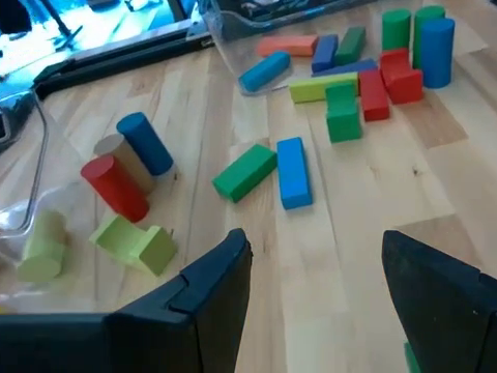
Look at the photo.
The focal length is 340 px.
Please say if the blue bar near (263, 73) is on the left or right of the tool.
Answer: left
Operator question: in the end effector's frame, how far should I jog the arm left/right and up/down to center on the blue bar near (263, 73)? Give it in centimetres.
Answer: left by 4.0 cm, then up by 5.0 cm
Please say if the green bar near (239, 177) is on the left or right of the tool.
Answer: left
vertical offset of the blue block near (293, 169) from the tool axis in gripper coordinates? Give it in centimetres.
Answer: down by 2.8 cm
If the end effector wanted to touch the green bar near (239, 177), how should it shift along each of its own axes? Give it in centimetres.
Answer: left by 5.3 cm, then down by 3.8 cm, then forward by 19.2 cm
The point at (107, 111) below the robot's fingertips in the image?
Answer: nope
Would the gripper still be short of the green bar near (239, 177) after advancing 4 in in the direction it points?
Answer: yep
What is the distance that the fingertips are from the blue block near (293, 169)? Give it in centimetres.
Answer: 18.7 cm
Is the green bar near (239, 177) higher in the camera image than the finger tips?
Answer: yep
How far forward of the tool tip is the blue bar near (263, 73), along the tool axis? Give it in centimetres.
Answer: 35.4 cm
